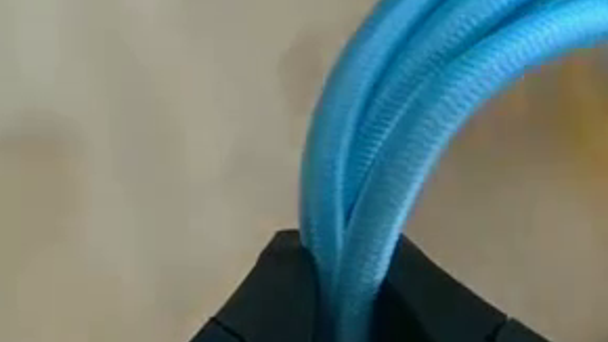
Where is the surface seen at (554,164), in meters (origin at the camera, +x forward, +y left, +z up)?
(0.271, -0.099, 0.003)

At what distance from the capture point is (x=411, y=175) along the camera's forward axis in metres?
0.089

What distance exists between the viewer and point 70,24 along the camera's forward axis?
0.262 meters

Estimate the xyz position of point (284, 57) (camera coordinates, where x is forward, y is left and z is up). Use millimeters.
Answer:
(268, 8, 45)

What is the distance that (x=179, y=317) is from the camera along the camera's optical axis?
0.815ft

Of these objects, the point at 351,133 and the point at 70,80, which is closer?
the point at 351,133

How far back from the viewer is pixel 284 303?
8.1cm

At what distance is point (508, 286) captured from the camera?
0.858ft

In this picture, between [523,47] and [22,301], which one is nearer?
[523,47]

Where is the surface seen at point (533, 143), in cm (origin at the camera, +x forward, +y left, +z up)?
(27.1, -9.1, 1.1)

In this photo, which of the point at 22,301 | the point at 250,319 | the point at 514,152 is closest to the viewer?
the point at 250,319

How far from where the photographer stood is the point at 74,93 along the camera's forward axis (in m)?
0.258

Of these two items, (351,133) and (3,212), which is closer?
(351,133)

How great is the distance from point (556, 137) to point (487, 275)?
62 millimetres

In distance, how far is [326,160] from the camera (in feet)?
0.305

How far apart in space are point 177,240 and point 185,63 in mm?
68

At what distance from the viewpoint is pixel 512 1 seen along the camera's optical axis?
8.8 centimetres

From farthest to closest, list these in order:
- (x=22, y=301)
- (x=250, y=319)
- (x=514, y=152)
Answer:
(x=514, y=152), (x=22, y=301), (x=250, y=319)

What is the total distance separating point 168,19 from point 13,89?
65 millimetres

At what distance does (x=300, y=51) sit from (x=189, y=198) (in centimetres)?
7.2

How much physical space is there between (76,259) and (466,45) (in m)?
0.196

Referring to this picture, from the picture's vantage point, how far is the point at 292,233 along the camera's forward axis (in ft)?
0.357
